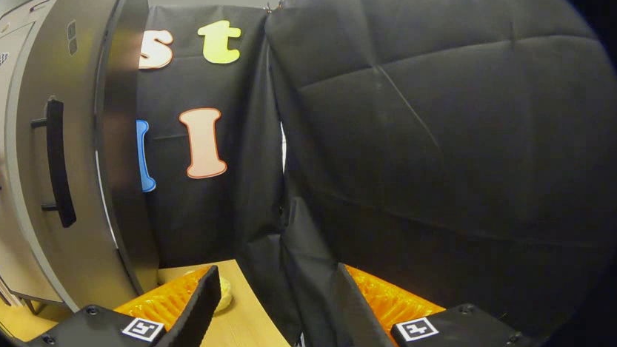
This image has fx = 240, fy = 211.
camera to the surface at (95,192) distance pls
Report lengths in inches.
around 10.5 inches

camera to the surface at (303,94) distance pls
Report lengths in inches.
around 26.7 inches

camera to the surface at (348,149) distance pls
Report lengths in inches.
around 22.7 inches

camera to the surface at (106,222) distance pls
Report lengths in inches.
around 11.4 inches

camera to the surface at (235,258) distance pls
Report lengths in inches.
around 36.8 inches

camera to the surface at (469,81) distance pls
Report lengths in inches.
around 11.3 inches

